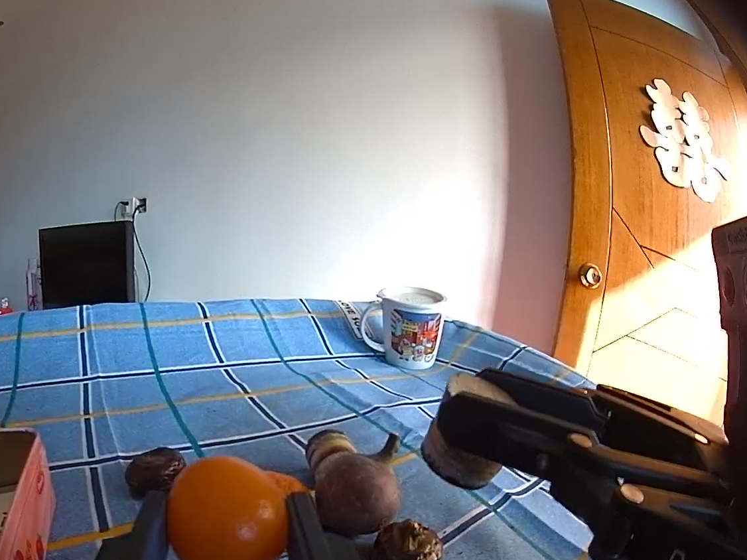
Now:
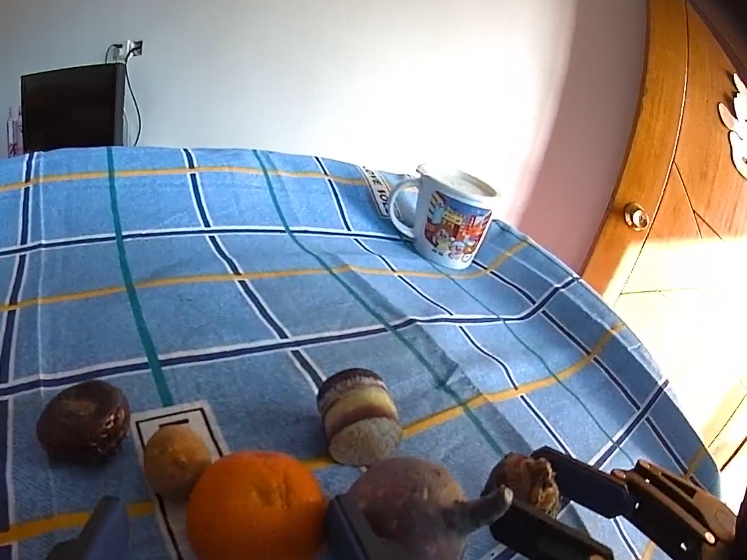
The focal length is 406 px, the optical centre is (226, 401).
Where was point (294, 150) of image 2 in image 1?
[282, 295]
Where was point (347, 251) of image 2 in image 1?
[329, 369]
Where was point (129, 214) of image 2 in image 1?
[162, 355]
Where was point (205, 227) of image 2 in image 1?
[220, 363]
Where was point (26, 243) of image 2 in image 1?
[87, 374]
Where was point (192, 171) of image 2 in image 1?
[206, 320]
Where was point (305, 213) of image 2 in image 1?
[295, 346]
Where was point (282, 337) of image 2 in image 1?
[281, 427]
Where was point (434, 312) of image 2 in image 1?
[396, 400]
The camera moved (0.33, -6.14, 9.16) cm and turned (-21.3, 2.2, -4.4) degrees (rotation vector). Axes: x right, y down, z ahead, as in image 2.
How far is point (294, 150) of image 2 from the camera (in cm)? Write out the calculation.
In image 1: (282, 295)
Lens distortion: too large to triangulate
Depth by eye ≈ 108.8 cm
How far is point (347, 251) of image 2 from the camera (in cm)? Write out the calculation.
In image 1: (329, 369)
Lens distortion: too large to triangulate
Depth by eye ≈ 34.8 cm
